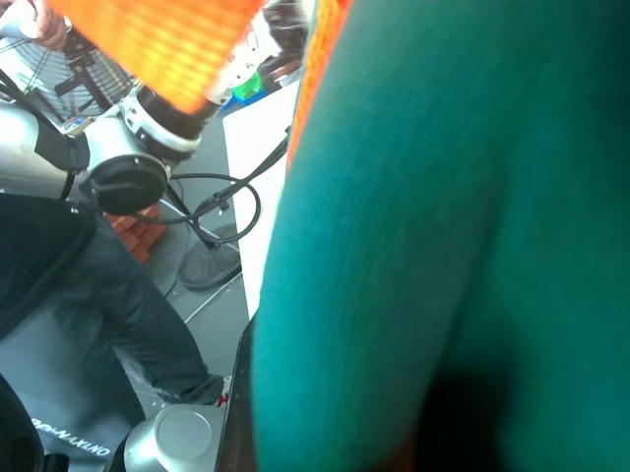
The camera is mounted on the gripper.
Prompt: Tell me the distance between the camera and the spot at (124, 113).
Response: 12.3 in

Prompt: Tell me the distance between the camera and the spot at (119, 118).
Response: 12.4 in

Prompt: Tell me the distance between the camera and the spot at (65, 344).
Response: 22.4 in

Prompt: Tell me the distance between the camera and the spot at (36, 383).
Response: 21.3 in

